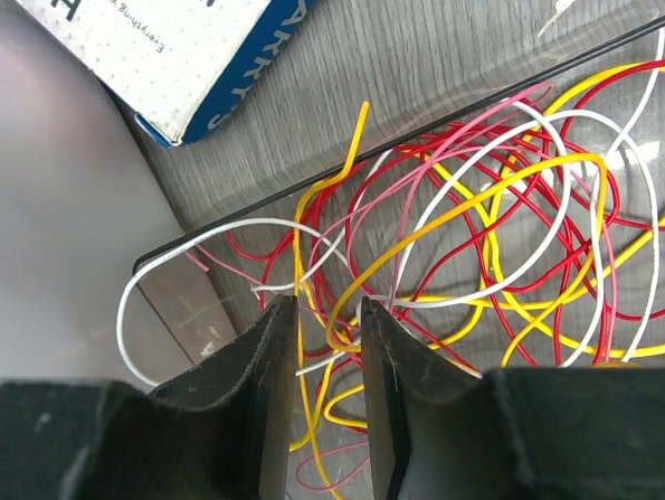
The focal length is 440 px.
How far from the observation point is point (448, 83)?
0.540ft

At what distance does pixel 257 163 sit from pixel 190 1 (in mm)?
70

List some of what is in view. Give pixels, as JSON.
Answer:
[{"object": "wires", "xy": [483, 228]}]

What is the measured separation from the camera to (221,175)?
203 mm

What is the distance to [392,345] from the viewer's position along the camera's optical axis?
0.10m

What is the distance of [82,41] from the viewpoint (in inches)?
6.10

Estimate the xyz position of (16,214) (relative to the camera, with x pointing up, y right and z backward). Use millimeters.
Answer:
(10, -90, -125)

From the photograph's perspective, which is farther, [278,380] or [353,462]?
[353,462]

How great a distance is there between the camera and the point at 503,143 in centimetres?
15.7

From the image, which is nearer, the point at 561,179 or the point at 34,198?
the point at 34,198

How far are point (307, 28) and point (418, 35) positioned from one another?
0.04 metres

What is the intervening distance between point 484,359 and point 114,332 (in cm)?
15.9

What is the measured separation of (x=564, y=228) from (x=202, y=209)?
15.8 centimetres

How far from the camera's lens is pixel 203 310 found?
205 mm

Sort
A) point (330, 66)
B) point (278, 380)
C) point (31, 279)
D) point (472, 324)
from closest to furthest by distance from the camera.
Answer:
point (278, 380) < point (31, 279) < point (330, 66) < point (472, 324)

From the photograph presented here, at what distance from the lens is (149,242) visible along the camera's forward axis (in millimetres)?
180

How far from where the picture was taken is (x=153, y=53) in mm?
152

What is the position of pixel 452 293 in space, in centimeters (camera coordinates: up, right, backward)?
(-2.0, 5.4, -19.8)
